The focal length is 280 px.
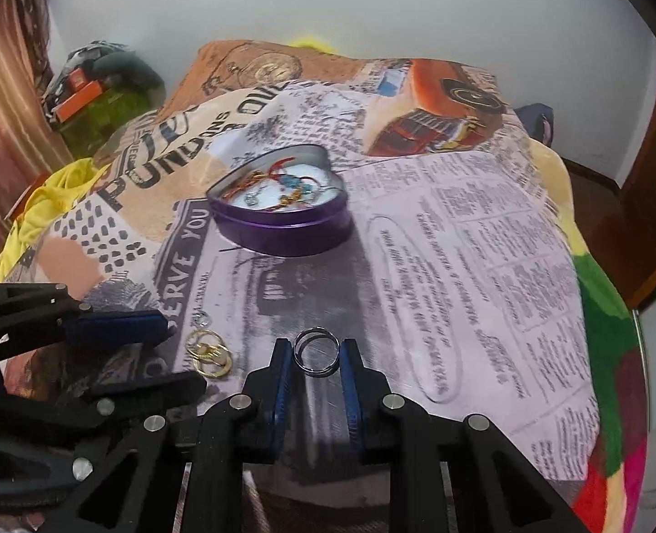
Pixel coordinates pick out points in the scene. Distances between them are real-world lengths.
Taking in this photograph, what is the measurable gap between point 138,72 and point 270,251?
170.5 centimetres

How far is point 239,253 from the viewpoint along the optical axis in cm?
18.7

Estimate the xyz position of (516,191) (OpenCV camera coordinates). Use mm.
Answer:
(172, -70, 208)

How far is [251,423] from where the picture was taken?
70mm

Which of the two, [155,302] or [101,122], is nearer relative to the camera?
[155,302]

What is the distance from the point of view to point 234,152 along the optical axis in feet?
0.834

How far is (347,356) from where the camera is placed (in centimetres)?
10.5

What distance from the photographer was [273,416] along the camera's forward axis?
7.2cm

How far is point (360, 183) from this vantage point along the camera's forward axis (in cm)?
22.8

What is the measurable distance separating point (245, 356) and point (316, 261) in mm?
72

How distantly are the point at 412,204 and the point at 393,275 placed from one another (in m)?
0.074

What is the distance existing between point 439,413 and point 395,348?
37mm

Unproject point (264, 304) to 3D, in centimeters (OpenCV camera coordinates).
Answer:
(-3.5, 2.1, 15.0)

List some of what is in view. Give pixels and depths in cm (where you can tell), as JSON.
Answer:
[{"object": "newspaper-and-car print cloth", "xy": [457, 252], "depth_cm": 16.6}, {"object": "silver ring", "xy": [317, 353]}, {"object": "multicoloured blanket", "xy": [611, 388]}]

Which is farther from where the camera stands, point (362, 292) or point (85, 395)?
point (362, 292)

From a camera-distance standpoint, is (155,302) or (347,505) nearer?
(347,505)

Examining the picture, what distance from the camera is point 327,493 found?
0.083m

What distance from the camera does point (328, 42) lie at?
102.0 centimetres
